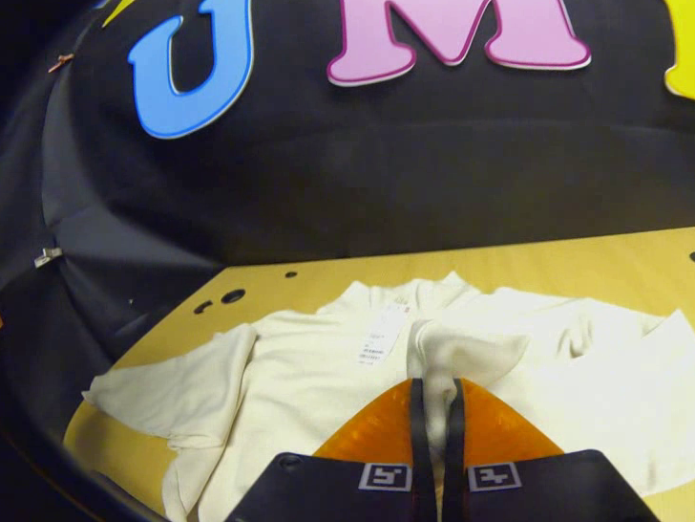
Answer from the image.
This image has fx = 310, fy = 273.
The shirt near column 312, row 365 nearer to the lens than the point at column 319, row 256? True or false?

true

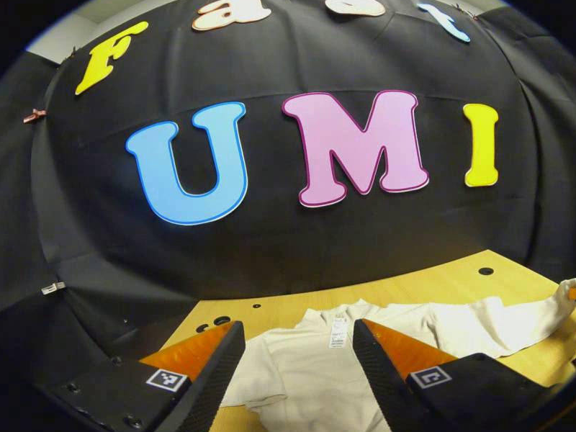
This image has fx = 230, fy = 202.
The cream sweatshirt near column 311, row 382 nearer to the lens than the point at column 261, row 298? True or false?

true

